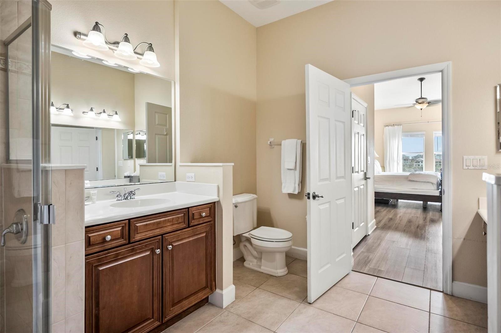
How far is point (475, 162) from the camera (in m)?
2.191
